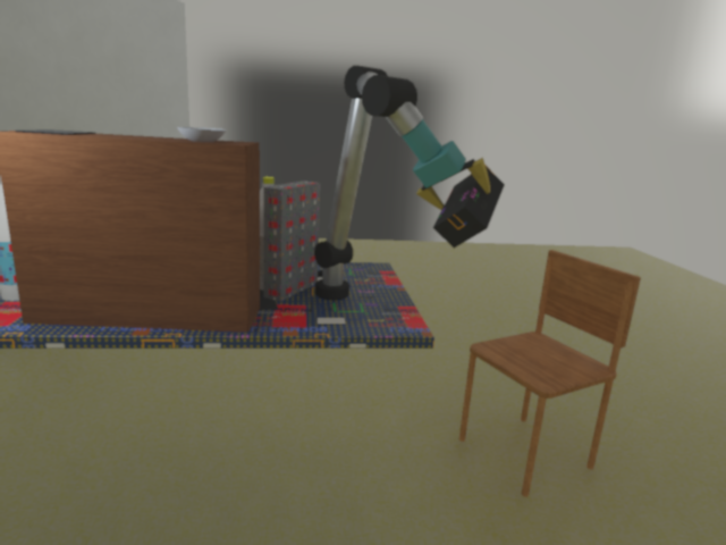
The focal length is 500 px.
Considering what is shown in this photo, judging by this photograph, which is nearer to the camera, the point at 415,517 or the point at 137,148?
the point at 137,148

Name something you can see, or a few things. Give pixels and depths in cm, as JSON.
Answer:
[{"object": "bowl", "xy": [202, 134], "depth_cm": 104.7}, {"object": "box", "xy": [467, 209], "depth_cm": 97.1}]

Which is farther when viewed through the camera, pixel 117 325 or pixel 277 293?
pixel 277 293

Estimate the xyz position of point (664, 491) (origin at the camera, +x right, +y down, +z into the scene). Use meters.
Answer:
(1.204, 0.873, 2.010)

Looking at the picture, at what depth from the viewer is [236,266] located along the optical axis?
3.600 ft

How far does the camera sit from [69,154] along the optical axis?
101.9cm

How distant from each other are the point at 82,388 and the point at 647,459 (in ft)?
8.728

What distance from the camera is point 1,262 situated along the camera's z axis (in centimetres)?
121.7

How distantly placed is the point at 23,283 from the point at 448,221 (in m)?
0.924

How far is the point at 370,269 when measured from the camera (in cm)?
167.9

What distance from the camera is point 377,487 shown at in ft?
6.350

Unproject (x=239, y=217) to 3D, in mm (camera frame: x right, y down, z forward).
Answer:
(-261, -117, 1066)

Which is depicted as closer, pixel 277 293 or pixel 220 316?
pixel 220 316

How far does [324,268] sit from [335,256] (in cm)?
4.9

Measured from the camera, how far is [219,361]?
2838 millimetres

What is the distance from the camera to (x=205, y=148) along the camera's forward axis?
1.023 metres

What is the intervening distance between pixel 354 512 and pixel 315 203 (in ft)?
3.703

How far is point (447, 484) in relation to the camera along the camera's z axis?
6.484 feet
